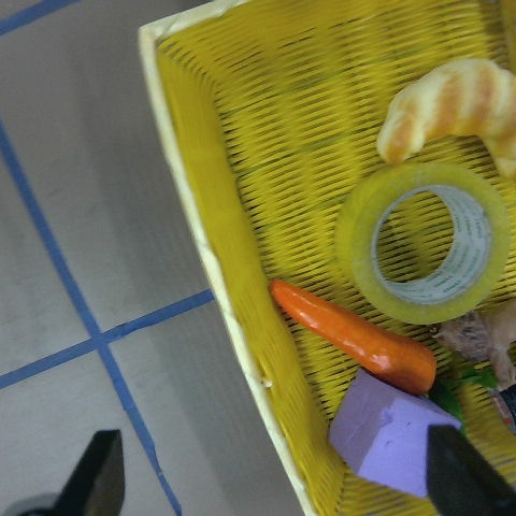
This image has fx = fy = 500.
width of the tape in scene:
0.116 meters.
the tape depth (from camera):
0.348 meters.
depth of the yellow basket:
0.360 meters.
